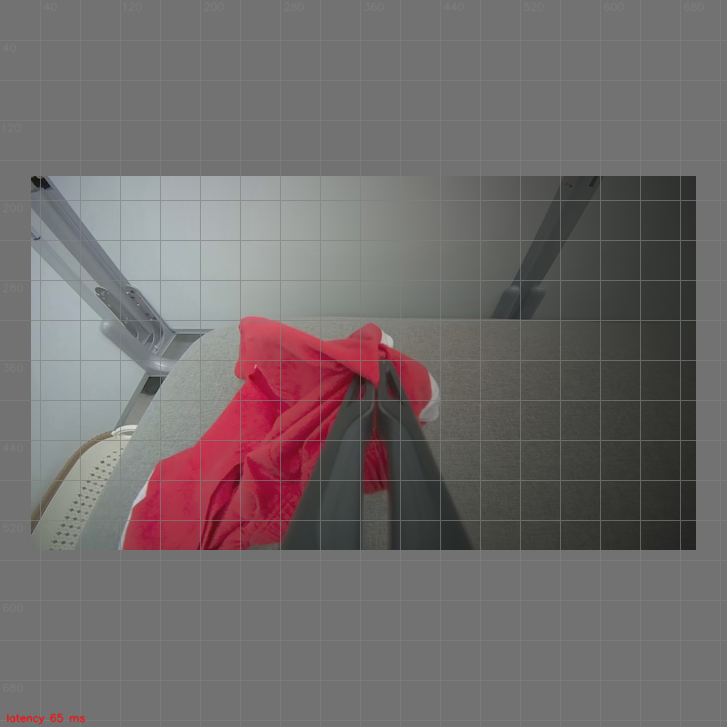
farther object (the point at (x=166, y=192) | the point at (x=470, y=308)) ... point at (x=470, y=308)
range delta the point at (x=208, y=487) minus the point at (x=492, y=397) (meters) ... -0.08
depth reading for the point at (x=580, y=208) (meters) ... 0.48
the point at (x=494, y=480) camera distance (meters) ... 0.22
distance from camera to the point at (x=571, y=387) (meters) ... 0.29
